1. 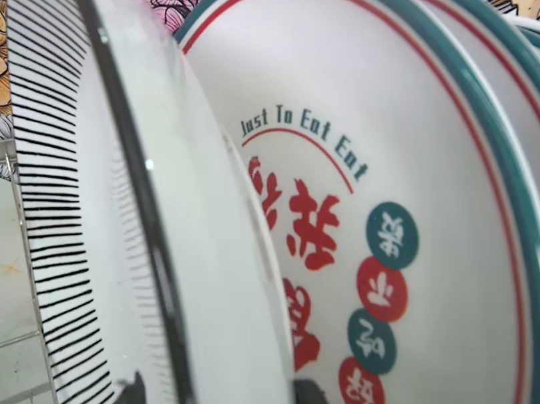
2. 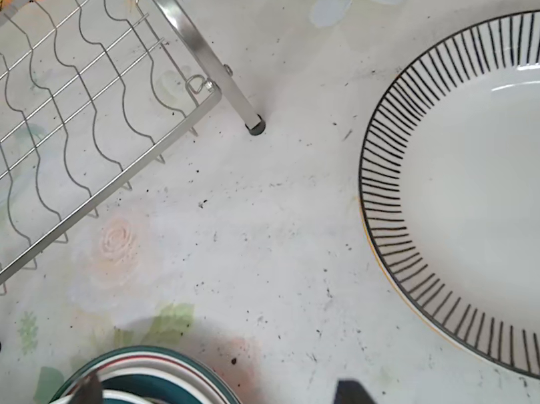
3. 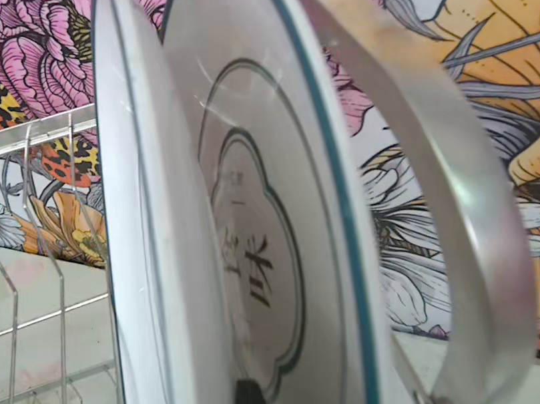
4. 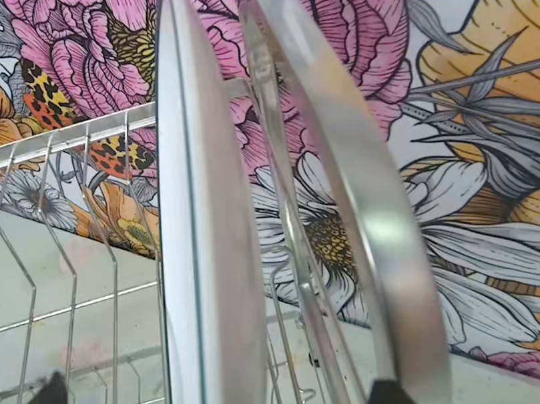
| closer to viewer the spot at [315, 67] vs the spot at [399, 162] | The spot at [315, 67]. |
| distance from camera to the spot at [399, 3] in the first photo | 11.9 cm. |
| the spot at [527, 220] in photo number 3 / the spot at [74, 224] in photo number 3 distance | 44.7 cm. |
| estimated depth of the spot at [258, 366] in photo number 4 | 10.4 cm. |
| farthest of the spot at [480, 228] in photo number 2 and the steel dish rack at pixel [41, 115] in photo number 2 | The steel dish rack at pixel [41, 115] in photo number 2. |
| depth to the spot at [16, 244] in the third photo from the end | 43.2 cm. |
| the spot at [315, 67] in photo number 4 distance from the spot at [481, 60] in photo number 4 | 19.6 cm. |
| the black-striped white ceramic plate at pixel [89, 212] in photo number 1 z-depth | 20.7 cm. |
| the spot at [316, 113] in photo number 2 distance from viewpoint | 37.9 cm. |
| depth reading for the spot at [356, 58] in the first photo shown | 13.3 cm. |
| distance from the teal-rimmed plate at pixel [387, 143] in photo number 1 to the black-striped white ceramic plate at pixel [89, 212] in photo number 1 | 14.2 cm. |
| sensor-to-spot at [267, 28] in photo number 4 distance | 12.2 cm. |
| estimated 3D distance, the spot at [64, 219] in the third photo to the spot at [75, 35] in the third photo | 25.6 cm. |
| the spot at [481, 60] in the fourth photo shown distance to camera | 26.3 cm. |
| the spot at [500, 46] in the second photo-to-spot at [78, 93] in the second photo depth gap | 16.6 cm. |
